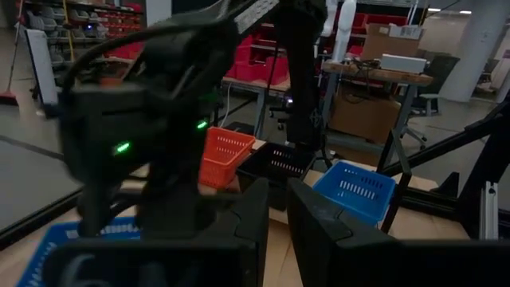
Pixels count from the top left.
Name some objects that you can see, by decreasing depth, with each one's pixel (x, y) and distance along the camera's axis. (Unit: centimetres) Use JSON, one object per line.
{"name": "office chair", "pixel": [425, 104], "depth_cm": 336.1}
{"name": "red storage bin", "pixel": [357, 50], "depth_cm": 245.2}
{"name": "cardboard box", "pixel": [355, 112], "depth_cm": 234.5}
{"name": "cardboard box", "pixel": [381, 39], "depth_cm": 227.5}
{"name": "red storage bin", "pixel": [244, 72], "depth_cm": 211.1}
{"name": "wooden workbench", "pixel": [350, 69], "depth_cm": 199.8}
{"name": "white electronic device", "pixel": [415, 65], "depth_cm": 194.9}
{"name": "blue plastic basket", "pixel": [366, 194], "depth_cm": 51.5}
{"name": "wooden workbench", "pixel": [281, 267], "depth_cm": 40.2}

